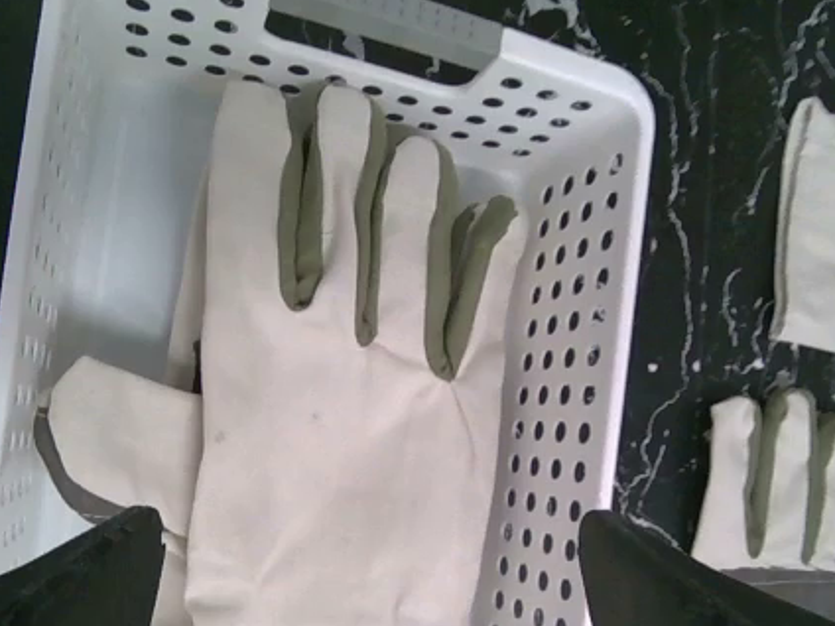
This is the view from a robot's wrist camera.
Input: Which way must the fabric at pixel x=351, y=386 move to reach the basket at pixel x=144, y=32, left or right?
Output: Left
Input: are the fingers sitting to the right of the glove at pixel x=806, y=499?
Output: Nope
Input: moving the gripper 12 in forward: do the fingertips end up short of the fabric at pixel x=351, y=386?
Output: Nope
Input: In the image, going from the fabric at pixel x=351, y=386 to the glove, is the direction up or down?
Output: Down
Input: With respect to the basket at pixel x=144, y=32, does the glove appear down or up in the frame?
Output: Down
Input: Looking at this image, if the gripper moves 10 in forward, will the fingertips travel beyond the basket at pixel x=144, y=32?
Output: Yep
